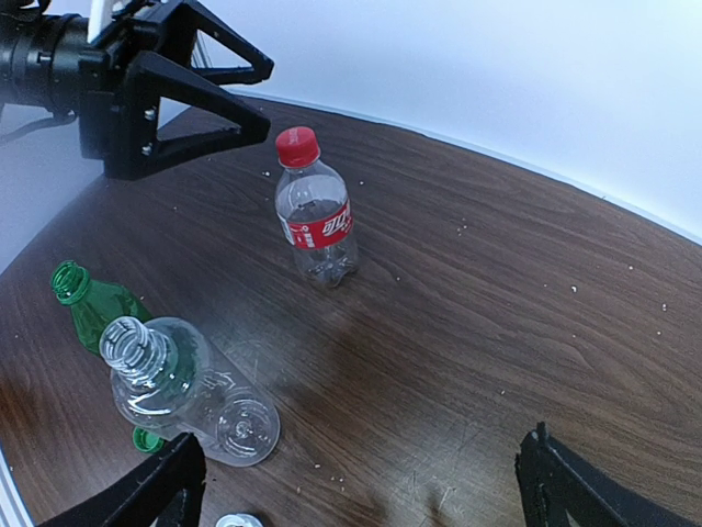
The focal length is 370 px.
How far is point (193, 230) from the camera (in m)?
0.450
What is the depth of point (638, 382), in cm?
25.9
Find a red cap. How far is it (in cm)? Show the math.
Pixel: (298, 147)
Edges: (278, 153), (316, 141)
Apparent size = sqrt((316 - 278)**2 + (153 - 141)**2) = 40 px
Actual size ~ 2.9 cm
Distance = focal length * actual size / apparent size = 370 * 2.9 / 40 = 26.8 cm
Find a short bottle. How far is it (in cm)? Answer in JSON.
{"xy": [95, 302], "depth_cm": 22.5}
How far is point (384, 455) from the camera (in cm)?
26.3
